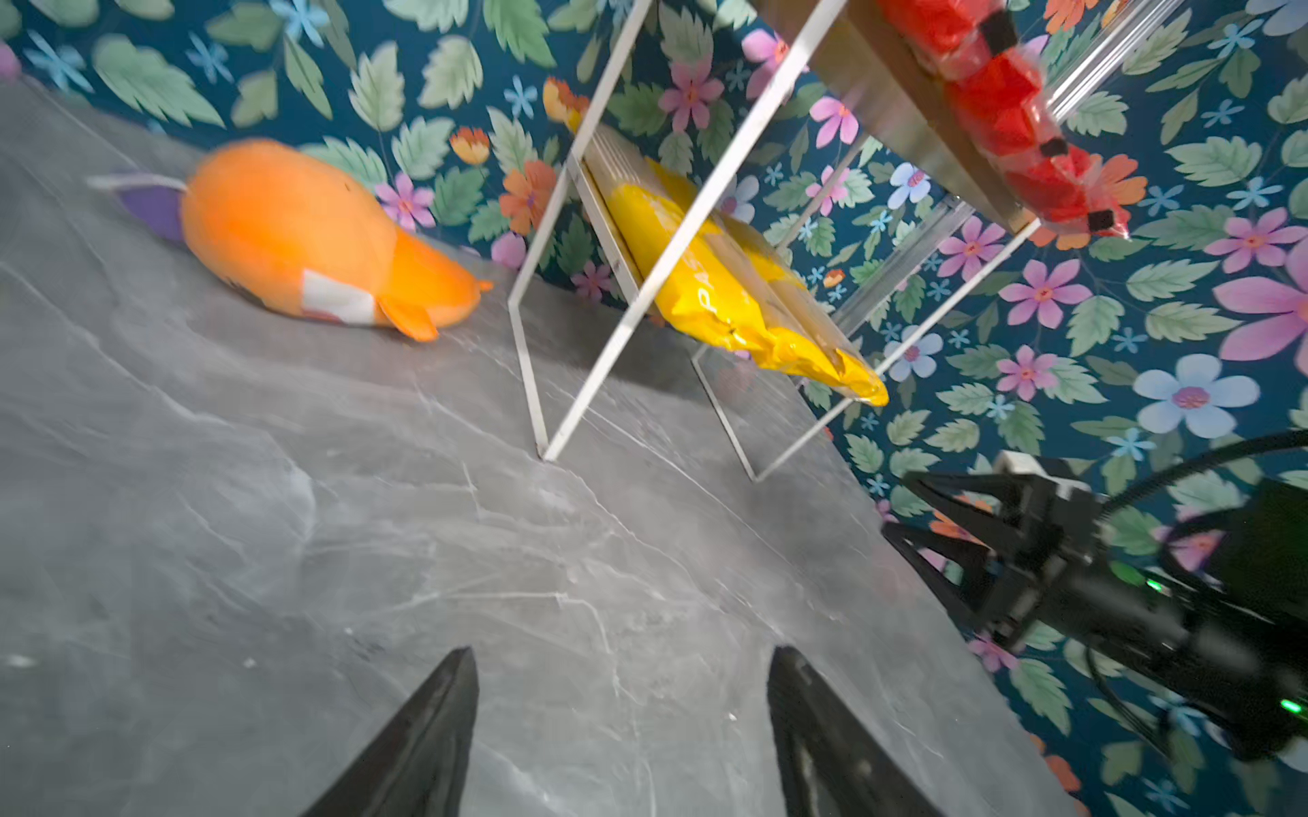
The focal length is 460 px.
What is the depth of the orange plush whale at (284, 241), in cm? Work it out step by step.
True size ≈ 9.6 cm
Opposite edges: (248, 293), (337, 169)
Size in pixels = sqrt((337 - 248)^2 + (293 - 169)^2) = 153 px
Distance from the camera = focal length * true size / size in pixels = 460 * 9.6 / 153 = 28.9 cm
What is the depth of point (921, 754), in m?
0.41
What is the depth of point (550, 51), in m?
0.46
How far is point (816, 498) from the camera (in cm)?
61.6
